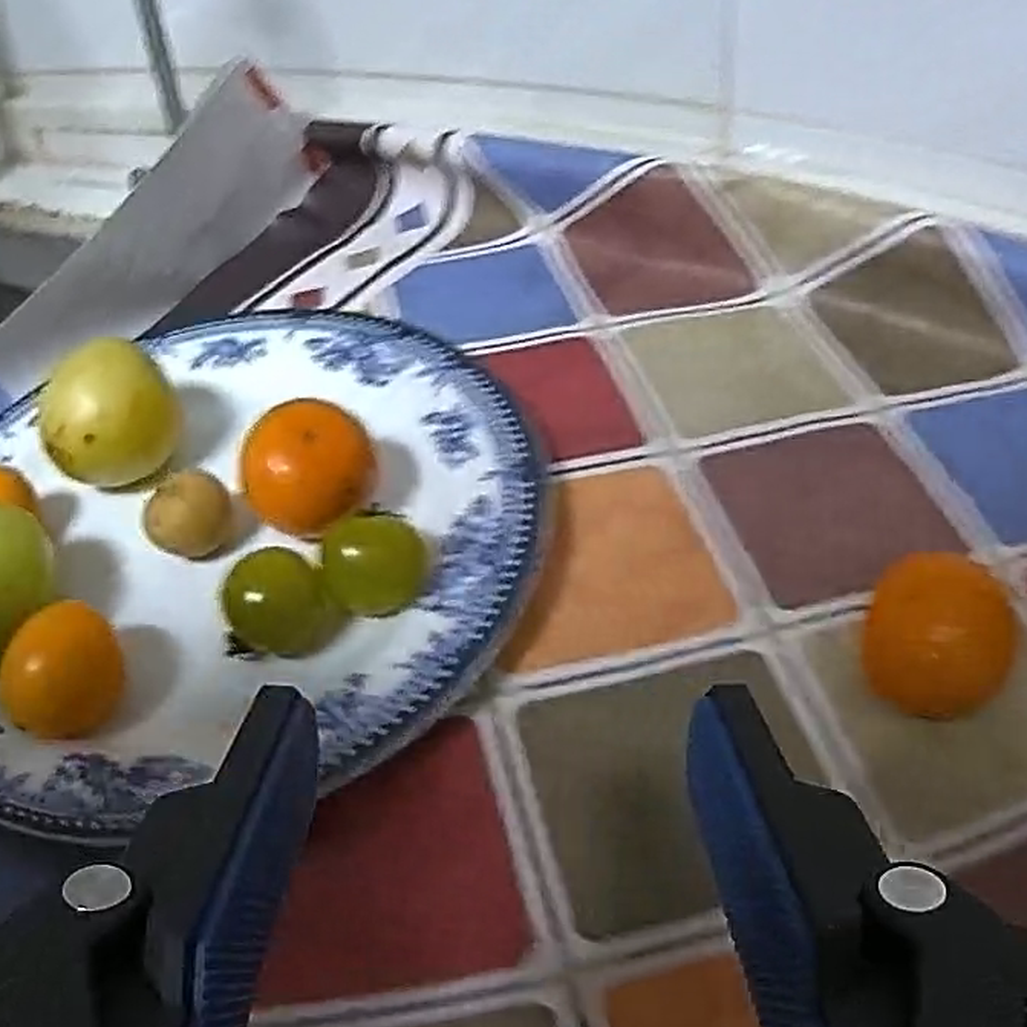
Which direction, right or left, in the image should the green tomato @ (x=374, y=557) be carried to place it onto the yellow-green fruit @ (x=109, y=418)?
left
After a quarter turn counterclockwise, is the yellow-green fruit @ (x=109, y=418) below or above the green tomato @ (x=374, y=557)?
below
